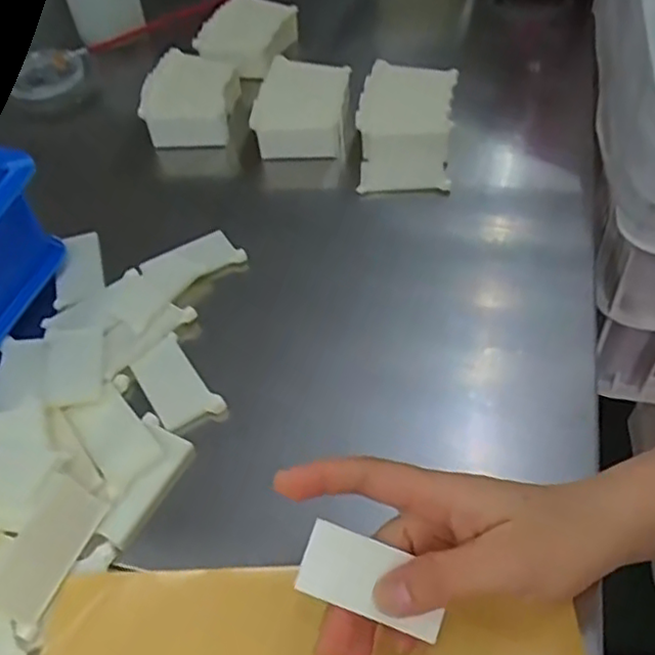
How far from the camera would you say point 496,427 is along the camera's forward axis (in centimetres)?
175.2

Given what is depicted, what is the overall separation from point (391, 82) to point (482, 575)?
45.0 centimetres

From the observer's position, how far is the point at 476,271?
4.965 ft

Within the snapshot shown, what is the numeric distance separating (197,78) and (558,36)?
456 mm

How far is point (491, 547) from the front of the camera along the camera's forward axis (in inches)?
10.87

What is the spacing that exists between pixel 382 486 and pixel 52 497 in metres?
0.187

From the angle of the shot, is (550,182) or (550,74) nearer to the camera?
(550,74)

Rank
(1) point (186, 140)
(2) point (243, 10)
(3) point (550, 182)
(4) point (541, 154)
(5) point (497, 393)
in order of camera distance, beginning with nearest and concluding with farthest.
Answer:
(1) point (186, 140) < (2) point (243, 10) < (4) point (541, 154) < (3) point (550, 182) < (5) point (497, 393)

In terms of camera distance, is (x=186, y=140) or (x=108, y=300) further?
(x=186, y=140)

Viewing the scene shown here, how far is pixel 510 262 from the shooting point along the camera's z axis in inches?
58.58

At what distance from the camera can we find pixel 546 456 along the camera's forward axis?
69.22 inches

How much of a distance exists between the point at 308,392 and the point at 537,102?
1.038 m

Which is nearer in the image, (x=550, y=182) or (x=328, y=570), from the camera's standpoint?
(x=328, y=570)

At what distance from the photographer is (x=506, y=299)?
1.569m

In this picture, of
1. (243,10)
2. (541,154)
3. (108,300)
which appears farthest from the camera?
(541,154)

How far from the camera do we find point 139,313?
1.520 feet

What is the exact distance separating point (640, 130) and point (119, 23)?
602mm

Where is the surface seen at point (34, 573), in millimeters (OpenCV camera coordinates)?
(-155, 130, 346)

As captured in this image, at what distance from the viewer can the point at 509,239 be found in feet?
4.718

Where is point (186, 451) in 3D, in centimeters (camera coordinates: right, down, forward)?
(-8.7, 7.7, 40.3)

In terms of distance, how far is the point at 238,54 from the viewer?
67.6cm

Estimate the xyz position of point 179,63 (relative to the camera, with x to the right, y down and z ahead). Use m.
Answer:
(-0.145, -0.258, 0.641)

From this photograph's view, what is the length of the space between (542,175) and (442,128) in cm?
78.6
